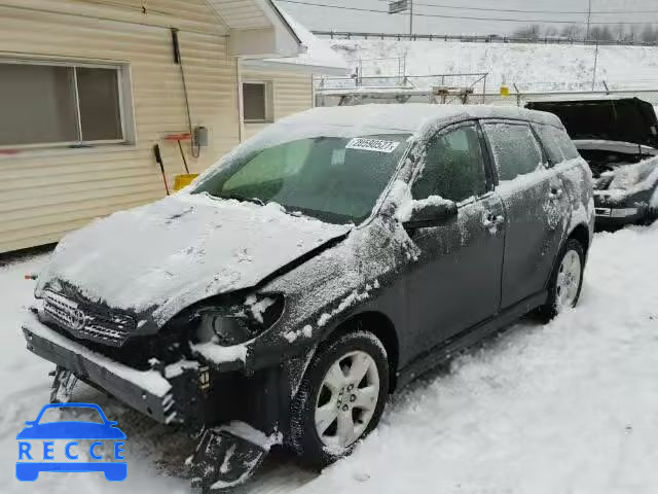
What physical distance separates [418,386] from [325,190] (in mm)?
1419

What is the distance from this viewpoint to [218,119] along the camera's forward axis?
10.2m

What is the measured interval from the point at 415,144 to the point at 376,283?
984 millimetres

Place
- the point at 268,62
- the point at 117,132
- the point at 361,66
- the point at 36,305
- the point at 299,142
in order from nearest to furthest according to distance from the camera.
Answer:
the point at 36,305 < the point at 299,142 < the point at 117,132 < the point at 268,62 < the point at 361,66

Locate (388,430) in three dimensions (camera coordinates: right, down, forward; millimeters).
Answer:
(330, 1023, 3270)

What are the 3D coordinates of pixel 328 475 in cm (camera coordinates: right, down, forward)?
(0, 112, 288)

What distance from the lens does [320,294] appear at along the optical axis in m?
2.77

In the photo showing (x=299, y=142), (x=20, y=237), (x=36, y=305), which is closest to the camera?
(x=36, y=305)

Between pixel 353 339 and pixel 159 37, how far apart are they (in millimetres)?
7345

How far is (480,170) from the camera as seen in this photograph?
13.0 ft

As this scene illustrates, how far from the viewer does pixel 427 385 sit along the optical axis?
383 centimetres

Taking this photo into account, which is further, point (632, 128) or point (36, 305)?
point (632, 128)

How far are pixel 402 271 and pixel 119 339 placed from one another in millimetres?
1480

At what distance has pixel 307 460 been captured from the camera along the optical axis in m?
2.86

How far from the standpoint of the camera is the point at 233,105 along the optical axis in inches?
412

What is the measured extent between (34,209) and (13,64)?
178 cm

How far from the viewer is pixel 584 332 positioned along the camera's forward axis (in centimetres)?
462

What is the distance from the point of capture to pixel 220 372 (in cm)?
249

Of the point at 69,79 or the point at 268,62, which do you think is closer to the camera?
the point at 69,79

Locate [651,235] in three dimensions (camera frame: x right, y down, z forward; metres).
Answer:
(4.40, -0.16, 8.00)

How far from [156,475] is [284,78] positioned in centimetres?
1123

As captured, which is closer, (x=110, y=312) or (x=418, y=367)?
(x=110, y=312)

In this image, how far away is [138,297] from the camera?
8.51 feet
